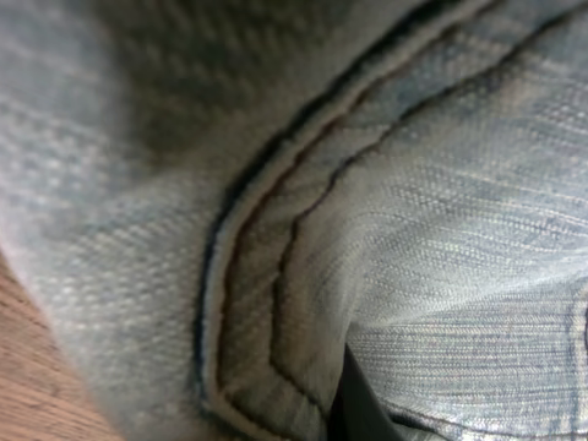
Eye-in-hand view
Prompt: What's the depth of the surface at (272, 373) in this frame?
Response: 0.066m

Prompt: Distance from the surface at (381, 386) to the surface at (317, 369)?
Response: 0.057m

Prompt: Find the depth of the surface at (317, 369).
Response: 0.073m

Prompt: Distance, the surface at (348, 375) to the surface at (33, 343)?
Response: 0.070m

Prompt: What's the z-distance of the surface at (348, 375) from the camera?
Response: 0.074m

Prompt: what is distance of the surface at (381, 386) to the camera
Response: 0.120m

